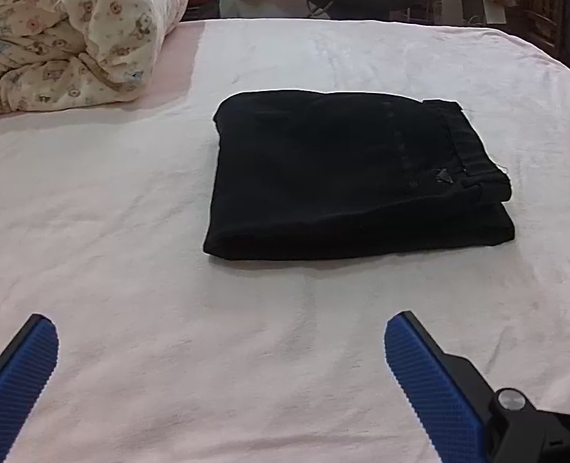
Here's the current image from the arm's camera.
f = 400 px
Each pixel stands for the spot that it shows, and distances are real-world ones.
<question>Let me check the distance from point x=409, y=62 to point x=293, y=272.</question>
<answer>68.2 cm</answer>
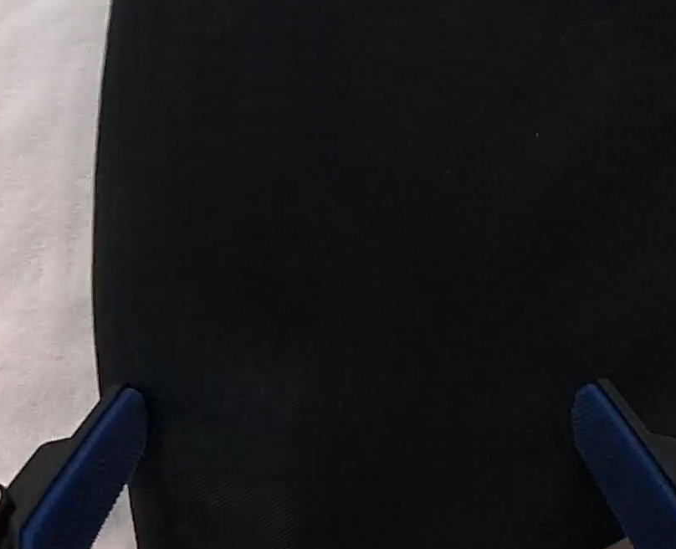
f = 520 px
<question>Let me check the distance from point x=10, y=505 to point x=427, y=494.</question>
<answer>8.7 cm</answer>
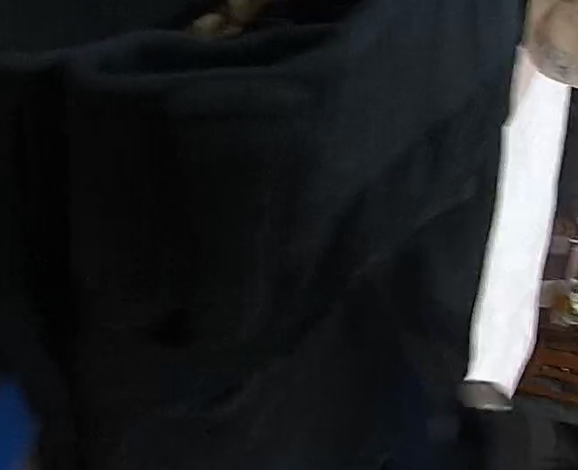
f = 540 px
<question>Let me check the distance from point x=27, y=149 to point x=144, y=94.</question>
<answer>1.9 cm</answer>
